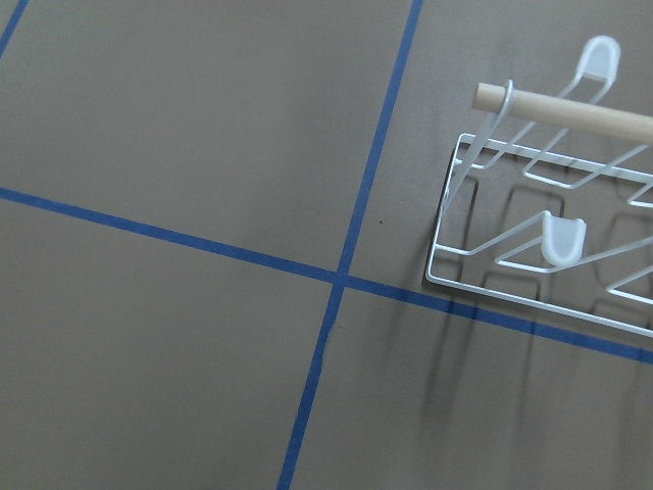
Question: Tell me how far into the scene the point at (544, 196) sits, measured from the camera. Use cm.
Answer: 39.9cm

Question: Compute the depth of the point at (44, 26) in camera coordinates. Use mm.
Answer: 480mm

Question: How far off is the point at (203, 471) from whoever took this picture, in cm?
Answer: 36.1cm

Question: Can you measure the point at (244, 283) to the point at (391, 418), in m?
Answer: 0.160m

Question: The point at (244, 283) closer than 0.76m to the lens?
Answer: yes

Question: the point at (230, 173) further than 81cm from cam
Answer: no

